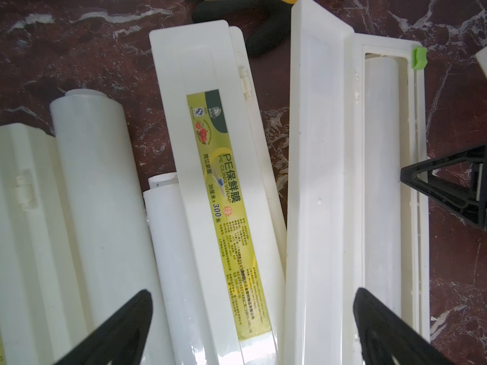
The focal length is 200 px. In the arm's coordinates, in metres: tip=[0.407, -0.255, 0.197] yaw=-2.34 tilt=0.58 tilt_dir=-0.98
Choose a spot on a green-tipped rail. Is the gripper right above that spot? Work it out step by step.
Green-tipped rail: pixel (419, 58)
Where the gripper would land: (238, 252)
Gap right in the picture: about 0.198 m
Gap up in the picture: about 0.190 m
Picture right, in the arm's axes = (cos(yaw), sin(yaw)) = (cos(-2.34), sin(-2.34)) = (-0.696, -0.718)
Picture up, in the arm's axes = (-sin(yaw), cos(yaw)) = (0.718, -0.696)
Move = gap right * picture right + gap up * picture up = 0.198 * (-0.696, -0.718) + 0.190 * (0.718, -0.696) = (-0.001, -0.274) m
New position = tip + move = (0.407, -0.255) + (-0.001, -0.274) = (0.406, -0.529) m
Length of the move = sqrt((-0.001)^2 + (-0.274)^2) = 0.274 m
Lined up (within 0.02 m)? 0.274 >= 0.02, so no
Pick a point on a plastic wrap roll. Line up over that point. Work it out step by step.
Plastic wrap roll: pixel (381, 189)
Where the gripper would land: (238, 252)
Gap right in the picture: about 0.159 m
Gap up in the picture: about 0.055 m
Picture right, in the arm's axes = (cos(yaw), sin(yaw)) = (cos(-2.34), sin(-2.34)) = (-0.696, -0.718)
Picture up, in the arm's axes = (-sin(yaw), cos(yaw)) = (0.718, -0.696)
Move = gap right * picture right + gap up * picture up = 0.159 * (-0.696, -0.718) + 0.055 * (0.718, -0.696) = (-0.071, -0.152) m
New position = tip + move = (0.407, -0.255) + (-0.071, -0.152) = (0.336, -0.407) m
Length of the move = sqrt((-0.071)^2 + (-0.152)^2) = 0.168 m
Lined up already (within 0.02 m)? 0.168 >= 0.02, so no
